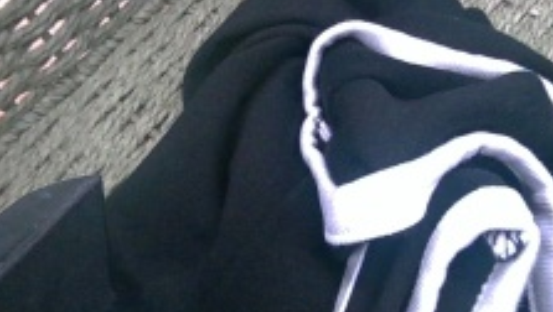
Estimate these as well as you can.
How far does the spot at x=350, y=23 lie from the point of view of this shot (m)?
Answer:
0.127 meters
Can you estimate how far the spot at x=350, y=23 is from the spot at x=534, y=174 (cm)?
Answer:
5.4 centimeters
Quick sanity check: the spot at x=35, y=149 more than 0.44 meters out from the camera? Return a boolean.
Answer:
false
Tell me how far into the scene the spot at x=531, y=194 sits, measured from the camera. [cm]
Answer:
10.2 centimeters
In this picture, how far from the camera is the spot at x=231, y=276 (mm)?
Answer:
100 millimeters
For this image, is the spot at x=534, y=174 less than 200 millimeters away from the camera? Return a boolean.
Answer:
true
